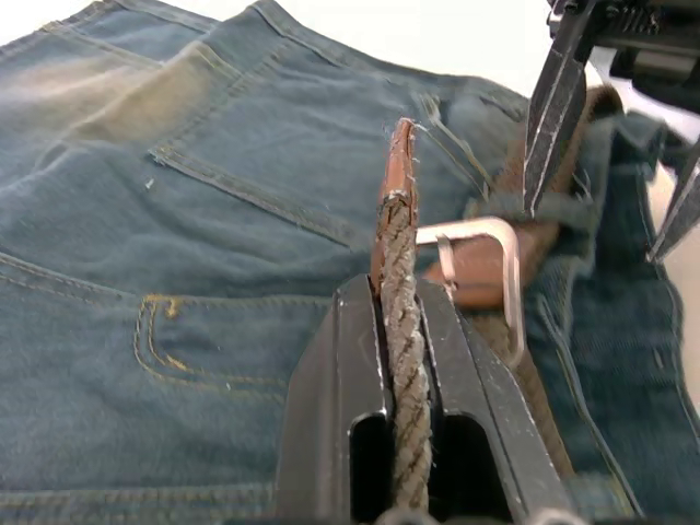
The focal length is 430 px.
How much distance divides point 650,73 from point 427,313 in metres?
0.132

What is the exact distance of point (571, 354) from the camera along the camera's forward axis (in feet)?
0.551

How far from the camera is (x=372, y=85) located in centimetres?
31.0

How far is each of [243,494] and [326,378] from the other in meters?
0.110

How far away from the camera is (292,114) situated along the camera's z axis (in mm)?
288

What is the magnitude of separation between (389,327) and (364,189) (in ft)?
0.598

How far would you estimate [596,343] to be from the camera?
170 mm

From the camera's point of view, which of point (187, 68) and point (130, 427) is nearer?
point (130, 427)

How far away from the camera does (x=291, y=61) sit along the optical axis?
0.324 metres

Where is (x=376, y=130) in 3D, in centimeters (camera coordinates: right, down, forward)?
(1.7, -8.5, 27.8)

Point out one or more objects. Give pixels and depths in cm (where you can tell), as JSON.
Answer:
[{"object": "braided belt", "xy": [408, 329], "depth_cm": 6.6}, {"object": "buckle", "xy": [481, 273]}]

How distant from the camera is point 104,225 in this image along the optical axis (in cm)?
21.3

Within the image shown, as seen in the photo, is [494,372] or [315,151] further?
[315,151]

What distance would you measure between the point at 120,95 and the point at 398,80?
18.9 centimetres

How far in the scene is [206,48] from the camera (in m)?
0.309

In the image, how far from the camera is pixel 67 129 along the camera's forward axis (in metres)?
0.262

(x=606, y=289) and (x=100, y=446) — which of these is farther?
(x=606, y=289)

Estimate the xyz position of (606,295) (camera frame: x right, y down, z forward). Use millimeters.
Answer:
(108, 13, 180)
